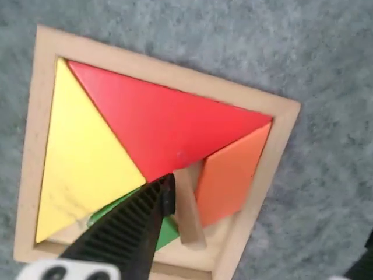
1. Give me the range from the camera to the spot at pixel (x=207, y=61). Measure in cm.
12.7 cm
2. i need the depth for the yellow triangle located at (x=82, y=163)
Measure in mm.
128 mm
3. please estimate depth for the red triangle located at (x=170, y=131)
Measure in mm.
126 mm
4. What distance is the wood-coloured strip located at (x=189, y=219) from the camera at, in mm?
133 mm
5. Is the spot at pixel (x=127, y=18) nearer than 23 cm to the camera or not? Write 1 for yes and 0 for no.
1
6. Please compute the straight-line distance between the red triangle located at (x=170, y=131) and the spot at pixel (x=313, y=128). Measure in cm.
7.7 cm
